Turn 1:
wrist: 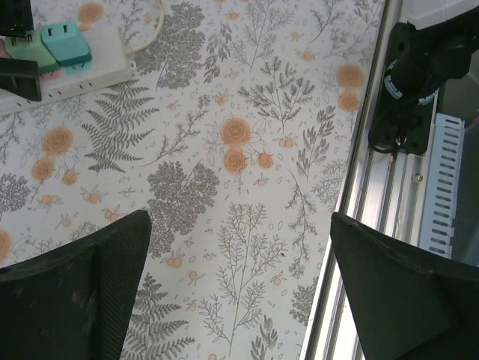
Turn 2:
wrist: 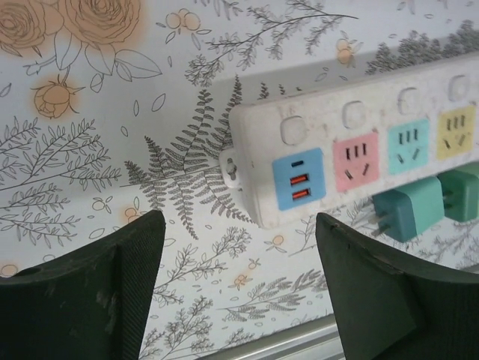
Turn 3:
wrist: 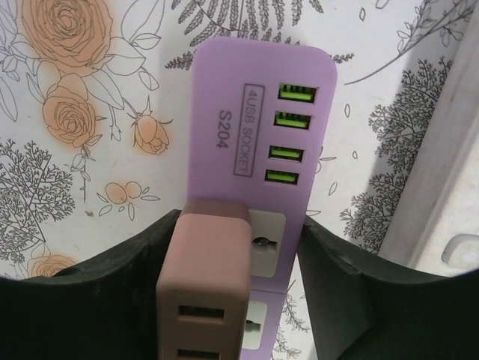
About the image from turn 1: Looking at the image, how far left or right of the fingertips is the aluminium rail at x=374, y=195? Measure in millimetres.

Just about 168 millimeters right.

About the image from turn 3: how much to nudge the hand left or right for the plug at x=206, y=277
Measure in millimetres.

Looks like 9 millimeters left.

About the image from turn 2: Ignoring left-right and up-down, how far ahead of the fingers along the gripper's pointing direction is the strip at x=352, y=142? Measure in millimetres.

About 57 millimeters, forward only.

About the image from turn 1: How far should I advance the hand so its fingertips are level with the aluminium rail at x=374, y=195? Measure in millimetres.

139 millimeters.

